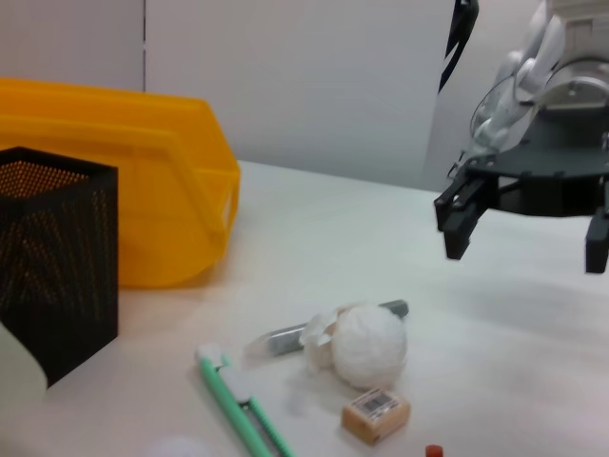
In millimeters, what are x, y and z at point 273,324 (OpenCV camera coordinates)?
(-17, 65, 405)

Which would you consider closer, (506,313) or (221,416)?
(221,416)

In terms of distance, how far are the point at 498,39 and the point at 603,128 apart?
7.362 ft

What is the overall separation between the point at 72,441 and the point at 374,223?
1.290 ft

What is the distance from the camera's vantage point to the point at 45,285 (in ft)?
0.973

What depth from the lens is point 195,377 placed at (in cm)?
34.1

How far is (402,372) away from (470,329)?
0.085m

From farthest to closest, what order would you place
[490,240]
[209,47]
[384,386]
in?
[209,47]
[490,240]
[384,386]

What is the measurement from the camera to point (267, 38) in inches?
30.79

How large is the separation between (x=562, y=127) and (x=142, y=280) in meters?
0.302

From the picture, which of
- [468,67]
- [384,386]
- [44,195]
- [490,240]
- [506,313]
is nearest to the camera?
[44,195]

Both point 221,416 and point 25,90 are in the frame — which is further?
point 25,90

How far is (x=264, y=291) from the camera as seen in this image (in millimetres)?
447

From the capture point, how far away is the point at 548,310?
0.465 metres

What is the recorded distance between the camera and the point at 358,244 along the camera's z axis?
0.554 m

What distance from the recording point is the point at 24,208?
0.271 meters

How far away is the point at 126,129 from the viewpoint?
371mm

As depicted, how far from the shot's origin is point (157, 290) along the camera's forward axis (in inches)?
17.02

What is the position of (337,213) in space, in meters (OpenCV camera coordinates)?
(0.042, -0.019, 0.629)

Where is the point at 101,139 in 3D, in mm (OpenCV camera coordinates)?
(-126, -59, 374)

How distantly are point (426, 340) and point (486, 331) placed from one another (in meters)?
0.051

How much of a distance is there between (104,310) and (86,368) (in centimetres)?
3.5

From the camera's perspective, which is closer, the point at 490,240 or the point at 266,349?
the point at 266,349
